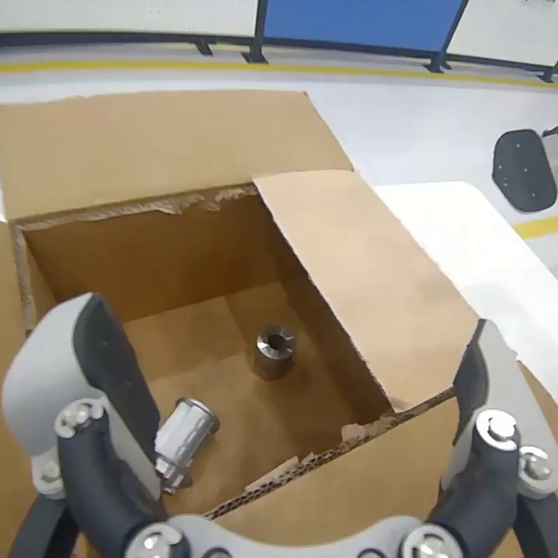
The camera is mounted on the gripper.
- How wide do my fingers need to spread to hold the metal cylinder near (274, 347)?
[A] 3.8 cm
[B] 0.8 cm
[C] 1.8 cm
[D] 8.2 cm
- A
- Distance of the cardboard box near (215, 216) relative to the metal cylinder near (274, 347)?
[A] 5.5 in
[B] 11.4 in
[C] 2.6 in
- A
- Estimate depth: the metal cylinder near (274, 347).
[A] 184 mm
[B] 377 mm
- B
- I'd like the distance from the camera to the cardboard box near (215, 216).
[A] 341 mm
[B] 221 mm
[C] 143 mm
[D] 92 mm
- A
